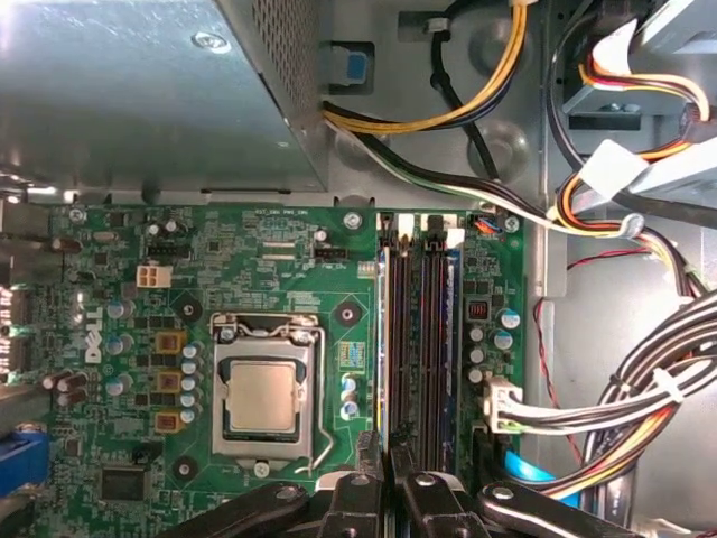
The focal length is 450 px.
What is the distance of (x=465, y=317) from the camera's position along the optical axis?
195 millimetres

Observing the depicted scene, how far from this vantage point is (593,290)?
0.216 m

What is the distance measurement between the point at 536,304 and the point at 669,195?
8.7 cm

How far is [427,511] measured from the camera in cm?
8.9

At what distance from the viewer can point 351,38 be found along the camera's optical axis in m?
0.219

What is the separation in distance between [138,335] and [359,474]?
0.147 m

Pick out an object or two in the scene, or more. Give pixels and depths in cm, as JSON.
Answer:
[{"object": "motherboard", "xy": [281, 270], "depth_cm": 20.8}, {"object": "processor socket", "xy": [264, 395], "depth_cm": 20.1}]

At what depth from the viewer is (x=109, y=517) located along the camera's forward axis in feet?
0.685

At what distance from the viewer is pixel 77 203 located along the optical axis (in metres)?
0.217

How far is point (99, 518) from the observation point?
0.685ft

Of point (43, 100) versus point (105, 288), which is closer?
point (43, 100)

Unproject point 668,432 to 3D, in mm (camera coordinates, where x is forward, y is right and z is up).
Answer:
(221, 157, -79)

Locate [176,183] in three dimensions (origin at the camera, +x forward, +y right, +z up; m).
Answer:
(0.204, -0.083, 0.042)

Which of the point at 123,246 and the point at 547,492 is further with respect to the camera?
the point at 123,246

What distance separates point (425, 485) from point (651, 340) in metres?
0.104

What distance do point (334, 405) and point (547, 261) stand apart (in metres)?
0.120

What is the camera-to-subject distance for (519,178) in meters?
0.214

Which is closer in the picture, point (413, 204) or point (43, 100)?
point (43, 100)
